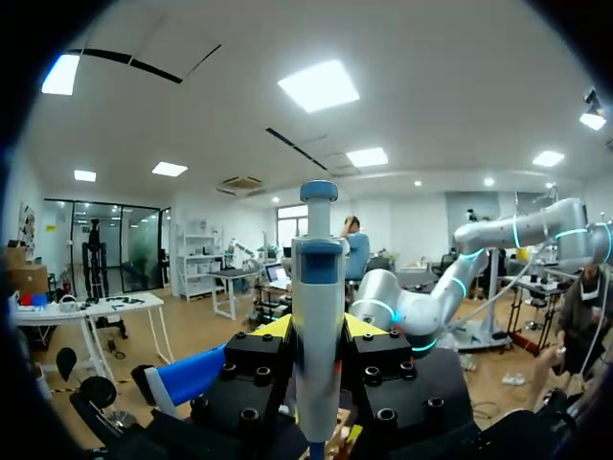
For this image, is the camera closer to the point at [329, 143] or not, when compared with the pipette near [317, 277]?
Answer: no
Tell me the distance between the camera and the point at [304, 120].
Answer: 2.09 metres
Depth reading at the point at [174, 189]?
Answer: 3.88 metres
The point at [217, 166] or the point at [265, 211]: which one is farther away from the camera?
Answer: the point at [265, 211]
Quick one: the point at [196, 166] or the point at [430, 212], which is farther out from the camera?
Answer: the point at [430, 212]
Estimate, in the real 3D scene, the distance from the pipette near [317, 277] to the point at [304, 120].
Answer: 2.45 metres
